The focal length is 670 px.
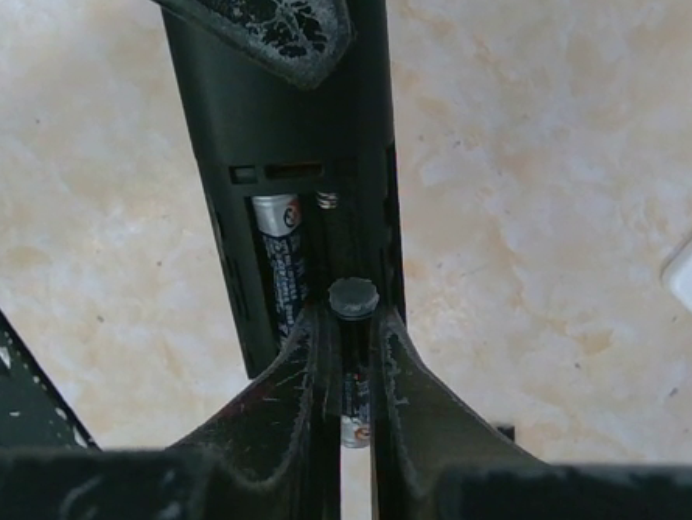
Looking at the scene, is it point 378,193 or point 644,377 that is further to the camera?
point 644,377

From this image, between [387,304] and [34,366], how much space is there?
12.26 inches

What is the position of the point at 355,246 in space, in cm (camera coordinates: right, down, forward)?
(0.2, -0.3, 13.9)

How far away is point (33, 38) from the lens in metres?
0.35

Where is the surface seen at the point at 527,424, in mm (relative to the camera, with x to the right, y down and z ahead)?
(106, 95, 392)

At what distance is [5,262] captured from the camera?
1.235 feet

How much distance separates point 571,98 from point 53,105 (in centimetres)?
27.6

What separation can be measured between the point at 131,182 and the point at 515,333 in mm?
228

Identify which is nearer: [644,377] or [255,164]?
[255,164]

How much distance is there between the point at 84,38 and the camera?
35.0 centimetres

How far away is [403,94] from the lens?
35.3cm

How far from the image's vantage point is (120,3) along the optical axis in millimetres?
346

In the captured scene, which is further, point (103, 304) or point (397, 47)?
point (103, 304)

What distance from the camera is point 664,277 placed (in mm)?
369

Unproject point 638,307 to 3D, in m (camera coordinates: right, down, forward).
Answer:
(0.166, 0.027, 0.377)

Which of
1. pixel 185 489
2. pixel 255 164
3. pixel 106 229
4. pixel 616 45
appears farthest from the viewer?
pixel 106 229

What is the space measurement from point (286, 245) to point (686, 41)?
306mm

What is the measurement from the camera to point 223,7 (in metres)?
0.10

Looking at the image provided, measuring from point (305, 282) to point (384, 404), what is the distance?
0.06 m

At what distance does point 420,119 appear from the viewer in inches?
14.02

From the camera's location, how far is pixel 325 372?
0.10 meters

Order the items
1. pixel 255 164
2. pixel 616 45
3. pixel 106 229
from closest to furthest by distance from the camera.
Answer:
pixel 255 164, pixel 616 45, pixel 106 229

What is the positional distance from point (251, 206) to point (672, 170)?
0.30 meters
